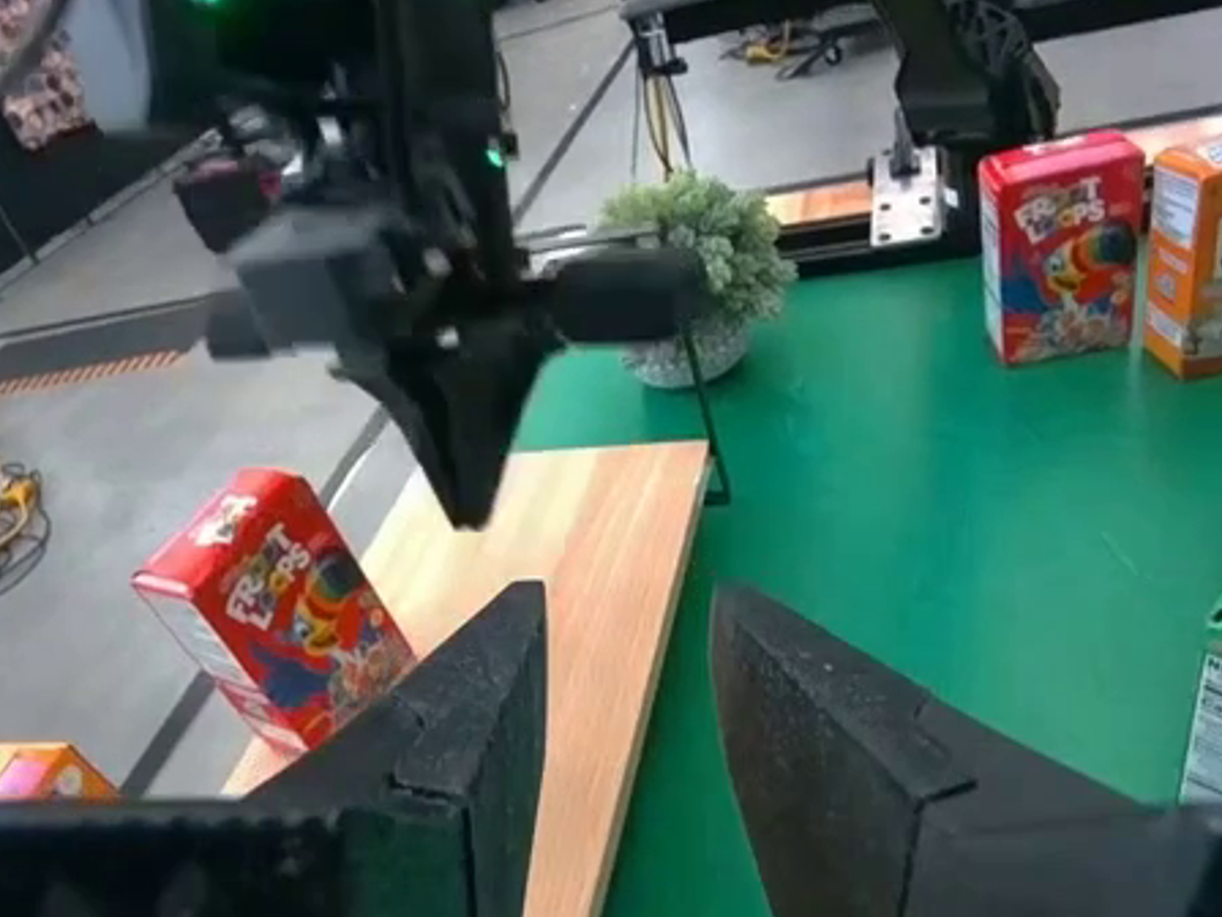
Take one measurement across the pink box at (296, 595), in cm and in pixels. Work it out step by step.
Physical size ≈ 8.1 cm
Endpoints: (207, 672), (350, 550)
Size in pixels = √((350 - 207)² + (672 - 550)²) = 188 px
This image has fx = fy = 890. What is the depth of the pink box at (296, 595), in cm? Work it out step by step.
Depth = focal length · physical size / size in pixels = 890 · 8.1 / 188 = 38.3 cm
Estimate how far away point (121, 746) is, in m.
1.788
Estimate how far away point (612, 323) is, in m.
0.274
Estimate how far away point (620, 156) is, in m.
3.612
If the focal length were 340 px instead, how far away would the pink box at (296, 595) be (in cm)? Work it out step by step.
Depth = focal length · physical size / size in pixels = 340 · 8.1 / 188 = 14.6 cm
